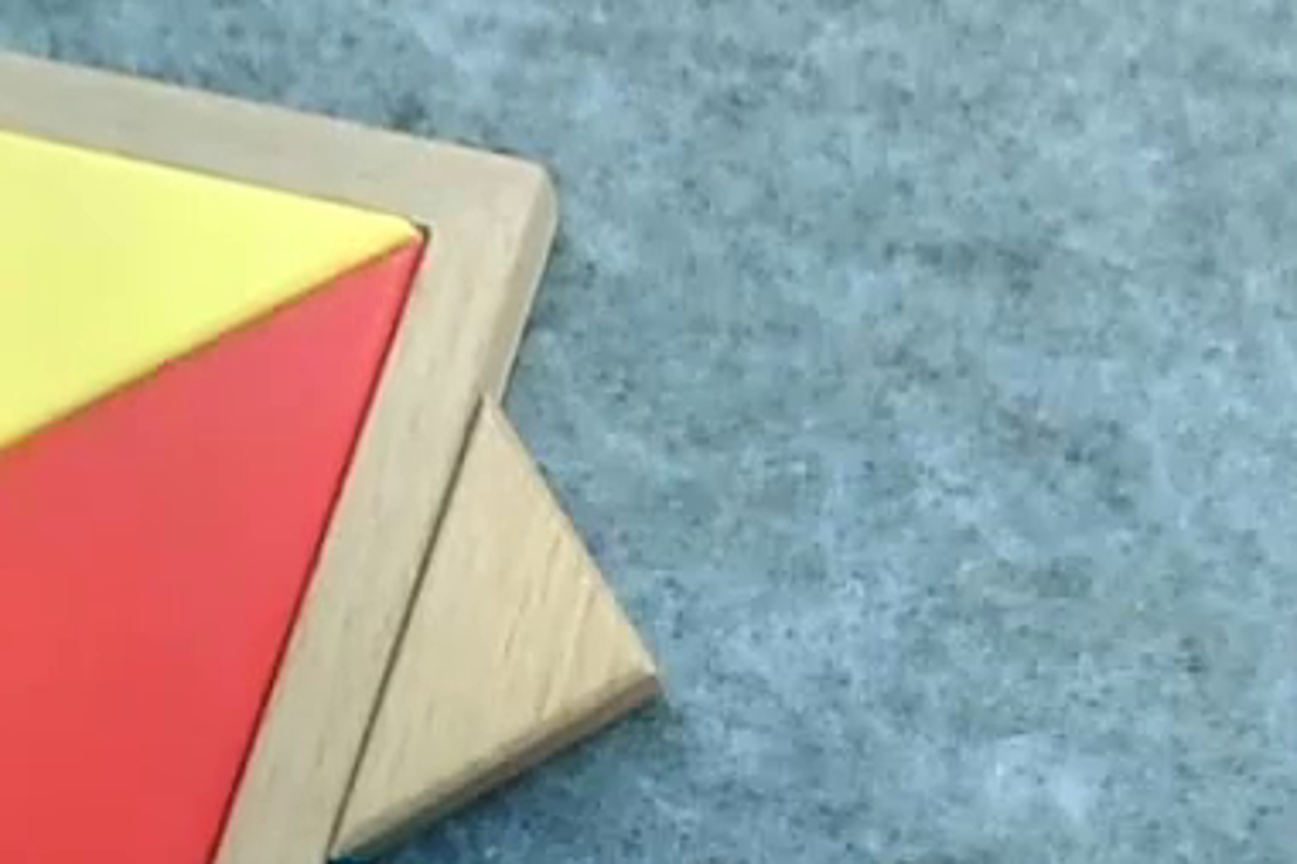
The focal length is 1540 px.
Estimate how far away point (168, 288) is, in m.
0.153
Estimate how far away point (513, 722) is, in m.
0.142
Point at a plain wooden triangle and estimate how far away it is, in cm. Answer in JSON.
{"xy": [523, 657], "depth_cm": 14.4}
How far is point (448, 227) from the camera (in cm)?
15.6
